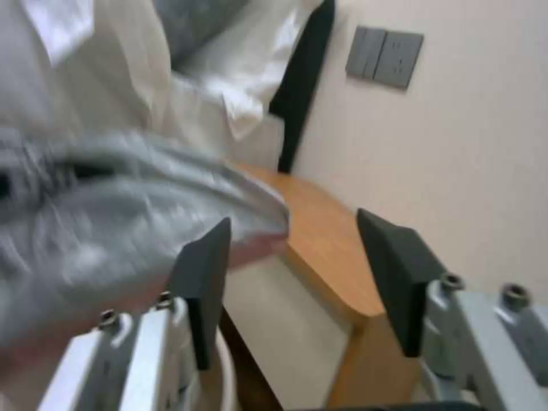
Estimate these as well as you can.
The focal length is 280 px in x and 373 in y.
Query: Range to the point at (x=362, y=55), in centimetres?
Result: About 69.1 centimetres
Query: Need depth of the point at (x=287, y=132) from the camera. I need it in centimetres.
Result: About 81.5 centimetres
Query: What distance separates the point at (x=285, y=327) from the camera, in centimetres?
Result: About 39.2 centimetres
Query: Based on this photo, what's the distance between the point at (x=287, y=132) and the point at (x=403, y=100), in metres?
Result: About 0.321 metres
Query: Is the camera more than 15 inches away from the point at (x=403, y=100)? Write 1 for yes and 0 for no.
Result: 1
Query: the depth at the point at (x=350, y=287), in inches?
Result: About 13.4 inches
